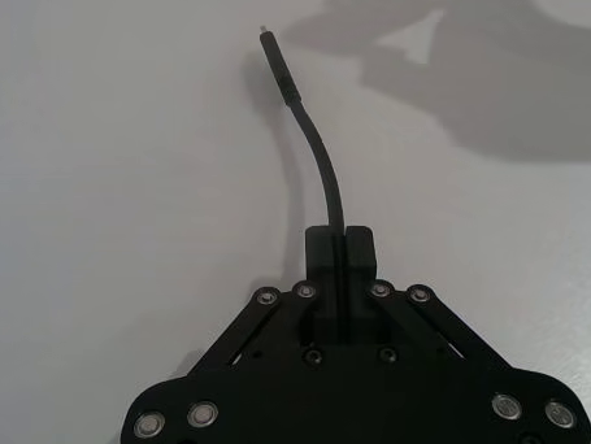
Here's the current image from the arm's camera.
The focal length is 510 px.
* **pixel (205, 91) distance from viewpoint (millimeters):** 237
* **nearer of pixel (486, 282) and pixel (385, 335):** pixel (385, 335)
* **pixel (489, 375) distance to camera (millimeters):** 111
* **pixel (303, 73) z distance from camera (millimeters):** 236
